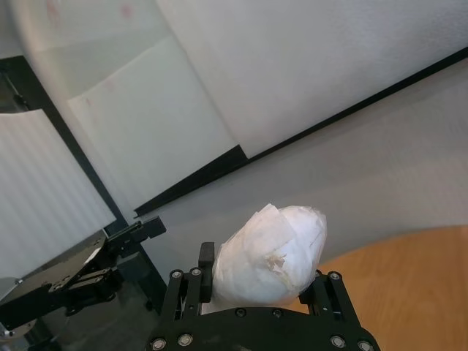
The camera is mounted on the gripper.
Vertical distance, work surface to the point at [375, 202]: 6.6 centimetres
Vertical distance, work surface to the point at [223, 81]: 43.9 centimetres
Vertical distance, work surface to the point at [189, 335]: 23.4 centimetres
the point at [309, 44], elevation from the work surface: 37.1 centimetres
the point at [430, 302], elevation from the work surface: 0.0 centimetres
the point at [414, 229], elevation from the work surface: 0.0 centimetres
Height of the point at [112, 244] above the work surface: 27.1 centimetres
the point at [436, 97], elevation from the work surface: 20.3 centimetres
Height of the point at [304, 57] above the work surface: 36.1 centimetres
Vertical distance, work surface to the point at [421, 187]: 7.6 centimetres
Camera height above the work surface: 28.1 centimetres
